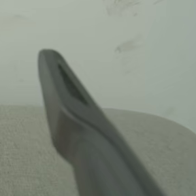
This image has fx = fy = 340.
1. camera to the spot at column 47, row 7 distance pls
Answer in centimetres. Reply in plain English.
From the lens, the spot at column 47, row 7 is about 57.3 cm away.
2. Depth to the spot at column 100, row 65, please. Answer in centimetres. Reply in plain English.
The camera depth at the spot at column 100, row 65 is 66.8 cm.
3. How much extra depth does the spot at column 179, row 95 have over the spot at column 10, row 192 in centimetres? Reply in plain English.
The offset in depth of the spot at column 179, row 95 relative to the spot at column 10, row 192 is 46.2 cm.
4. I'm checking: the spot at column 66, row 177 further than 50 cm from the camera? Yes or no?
No.
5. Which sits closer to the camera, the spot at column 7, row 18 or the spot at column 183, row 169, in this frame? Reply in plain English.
Comparing how far the spot at column 7, row 18 and the spot at column 183, row 169 are from the camera, the nearer is the spot at column 183, row 169.
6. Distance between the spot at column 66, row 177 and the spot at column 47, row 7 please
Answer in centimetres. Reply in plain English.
Between the spot at column 66, row 177 and the spot at column 47, row 7, the distance is 32.8 cm.
